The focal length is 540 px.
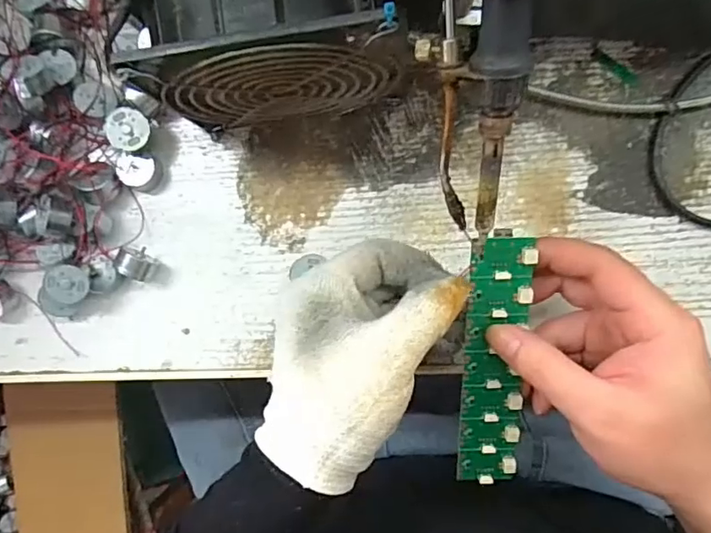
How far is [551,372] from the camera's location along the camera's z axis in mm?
248

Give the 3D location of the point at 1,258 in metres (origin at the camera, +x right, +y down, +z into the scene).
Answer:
(-0.216, -0.005, 0.325)

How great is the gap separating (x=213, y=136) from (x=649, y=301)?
0.25 metres

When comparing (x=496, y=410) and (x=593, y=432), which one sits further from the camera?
(x=496, y=410)

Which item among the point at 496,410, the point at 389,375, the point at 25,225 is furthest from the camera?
the point at 25,225

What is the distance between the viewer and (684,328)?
0.24 m

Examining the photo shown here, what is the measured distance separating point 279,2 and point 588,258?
0.562 ft

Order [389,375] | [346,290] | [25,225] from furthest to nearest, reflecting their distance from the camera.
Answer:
[25,225] → [346,290] → [389,375]

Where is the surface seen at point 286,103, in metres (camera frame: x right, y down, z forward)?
(-0.036, -0.084, 0.282)

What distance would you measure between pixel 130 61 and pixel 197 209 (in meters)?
0.13

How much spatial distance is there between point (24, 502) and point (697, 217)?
61.7 cm

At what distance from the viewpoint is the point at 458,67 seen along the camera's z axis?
20.7 cm

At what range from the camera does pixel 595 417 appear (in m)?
0.24

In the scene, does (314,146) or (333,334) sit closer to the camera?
(333,334)

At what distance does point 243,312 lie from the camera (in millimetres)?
330

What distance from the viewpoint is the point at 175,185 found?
1.100 ft

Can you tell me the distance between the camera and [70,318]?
33.6 cm

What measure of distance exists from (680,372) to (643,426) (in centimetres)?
2.7

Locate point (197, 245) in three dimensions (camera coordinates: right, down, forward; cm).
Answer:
(-9.9, -1.3, 33.4)

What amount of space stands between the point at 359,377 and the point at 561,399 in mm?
94

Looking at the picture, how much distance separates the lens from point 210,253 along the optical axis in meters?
0.33

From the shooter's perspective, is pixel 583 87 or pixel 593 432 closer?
pixel 593 432

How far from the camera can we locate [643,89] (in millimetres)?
315
